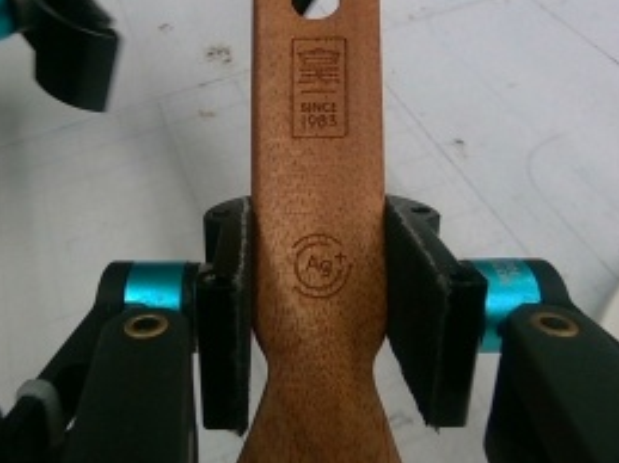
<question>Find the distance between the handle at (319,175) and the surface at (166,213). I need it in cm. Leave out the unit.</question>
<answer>17.7</answer>
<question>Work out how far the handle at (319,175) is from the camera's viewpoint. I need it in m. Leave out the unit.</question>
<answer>0.087</answer>
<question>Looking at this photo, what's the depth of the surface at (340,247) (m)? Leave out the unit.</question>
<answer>0.085</answer>
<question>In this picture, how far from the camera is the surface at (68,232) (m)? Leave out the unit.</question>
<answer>0.243</answer>
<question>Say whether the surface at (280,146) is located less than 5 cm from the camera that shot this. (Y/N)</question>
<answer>N</answer>
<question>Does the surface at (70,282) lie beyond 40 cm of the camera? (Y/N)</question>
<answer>N</answer>
